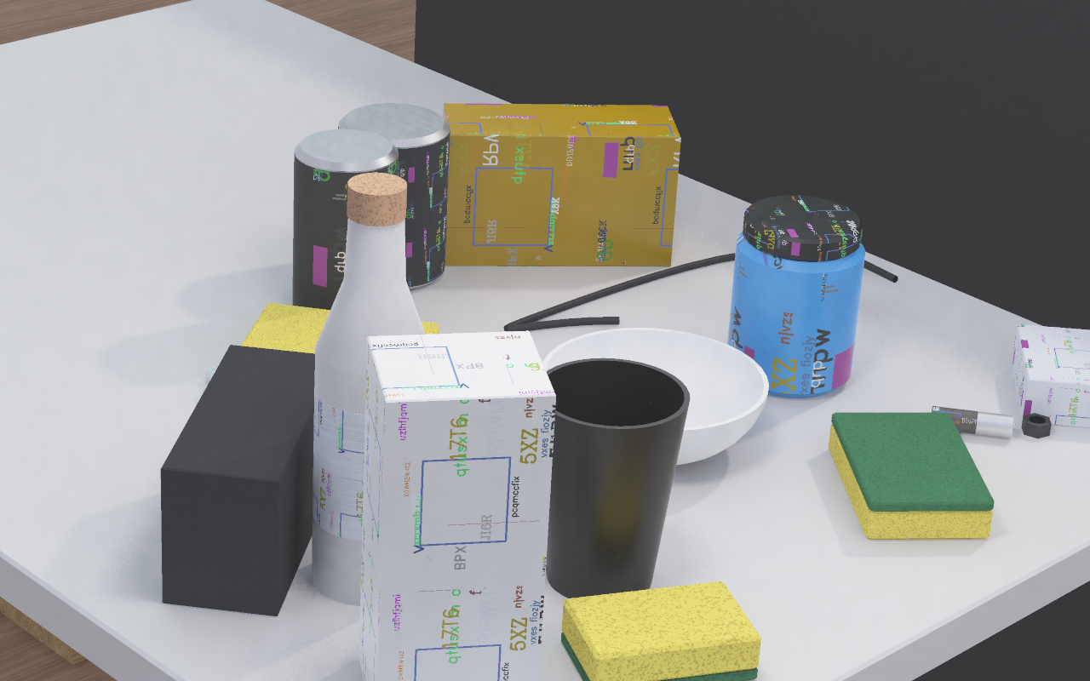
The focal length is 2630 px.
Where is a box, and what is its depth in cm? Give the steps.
Location: (560, 185)
Edge pixels: (448, 184), (676, 184)
Size in pixels = 676 − 448 = 228 px
Real size ≈ 15.6 cm
Distance from the camera = focal length × real size ÷ size in pixels = 2630 × 15.6 ÷ 228 = 179.9 cm
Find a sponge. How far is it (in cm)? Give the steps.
Location: (909, 476)
Edge pixels: (840, 475), (980, 475)
Size in pixels = 980 − 840 = 140 px
Real size ≈ 8.2 cm
Distance from the camera = focal length × real size ÷ size in pixels = 2630 × 8.2 ÷ 140 = 154.0 cm
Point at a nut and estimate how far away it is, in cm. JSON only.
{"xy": [1036, 426], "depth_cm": 161.1}
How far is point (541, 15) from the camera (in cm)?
236.4
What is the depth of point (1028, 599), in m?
1.473
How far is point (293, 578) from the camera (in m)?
1.418
